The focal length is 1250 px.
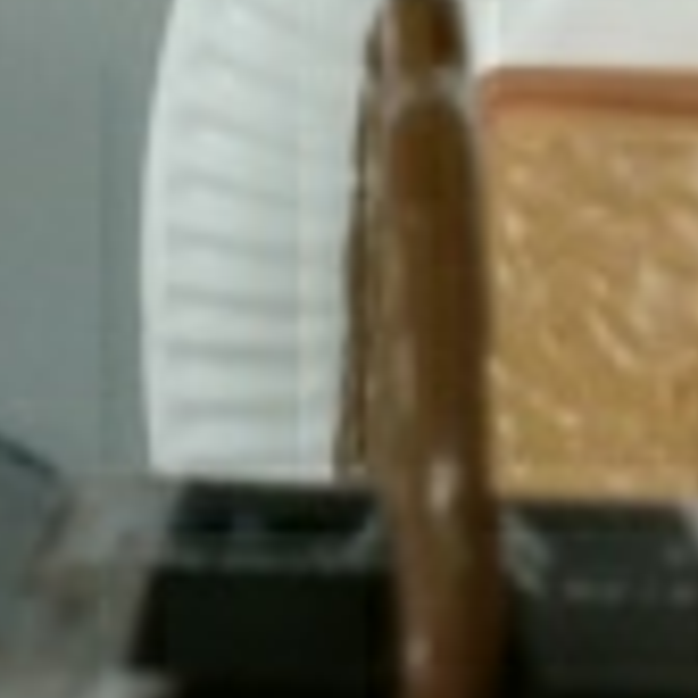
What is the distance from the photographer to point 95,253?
9.43 inches

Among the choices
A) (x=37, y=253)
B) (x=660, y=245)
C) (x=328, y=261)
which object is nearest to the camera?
(x=660, y=245)

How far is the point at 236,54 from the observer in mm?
179

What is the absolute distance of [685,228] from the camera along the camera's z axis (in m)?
0.134

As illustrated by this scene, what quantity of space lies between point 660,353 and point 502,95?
0.116 ft

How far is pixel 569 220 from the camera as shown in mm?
144

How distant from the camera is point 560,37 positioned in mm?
161

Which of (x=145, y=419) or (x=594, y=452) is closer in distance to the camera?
(x=594, y=452)

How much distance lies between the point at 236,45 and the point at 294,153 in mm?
17

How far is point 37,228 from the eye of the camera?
9.83 inches

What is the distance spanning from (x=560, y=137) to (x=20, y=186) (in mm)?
140

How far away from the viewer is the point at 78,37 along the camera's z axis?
234 millimetres

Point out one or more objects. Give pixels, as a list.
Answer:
- patty [427, 411]

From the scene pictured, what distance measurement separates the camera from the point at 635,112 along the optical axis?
0.137 metres

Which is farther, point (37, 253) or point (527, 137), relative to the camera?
point (37, 253)

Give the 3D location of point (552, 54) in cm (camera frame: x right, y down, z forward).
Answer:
(2.6, -3.7, 16.2)

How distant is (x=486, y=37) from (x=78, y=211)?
10.2cm

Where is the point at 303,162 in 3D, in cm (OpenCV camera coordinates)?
(-0.6, -2.7, 18.1)
